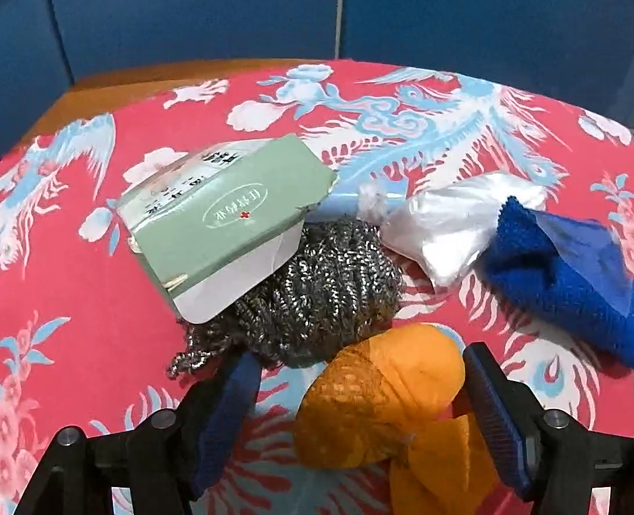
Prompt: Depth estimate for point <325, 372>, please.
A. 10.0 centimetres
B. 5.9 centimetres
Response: A

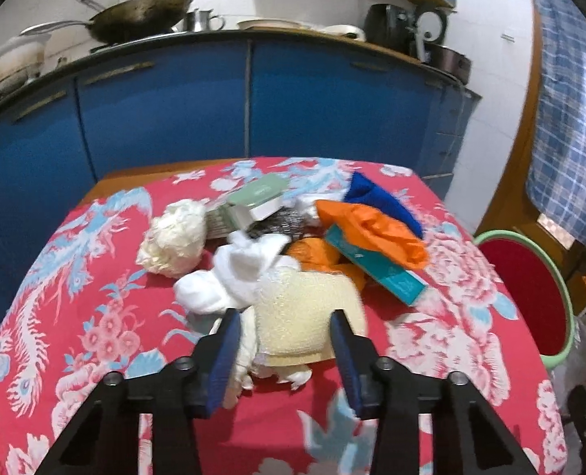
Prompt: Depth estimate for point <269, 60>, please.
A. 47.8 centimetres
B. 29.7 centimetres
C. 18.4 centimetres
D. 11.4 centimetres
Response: A

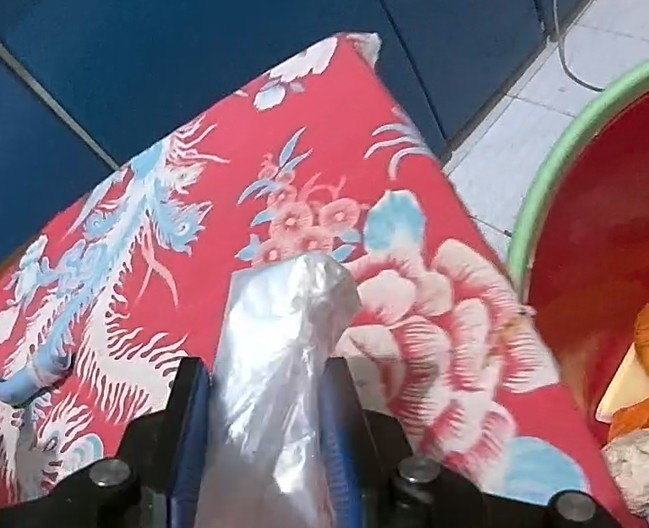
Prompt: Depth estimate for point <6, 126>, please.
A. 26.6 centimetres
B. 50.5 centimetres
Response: B

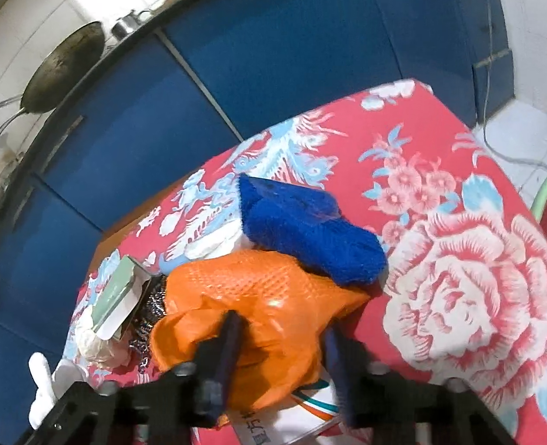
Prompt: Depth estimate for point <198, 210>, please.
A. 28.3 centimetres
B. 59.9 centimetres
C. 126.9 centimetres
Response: A

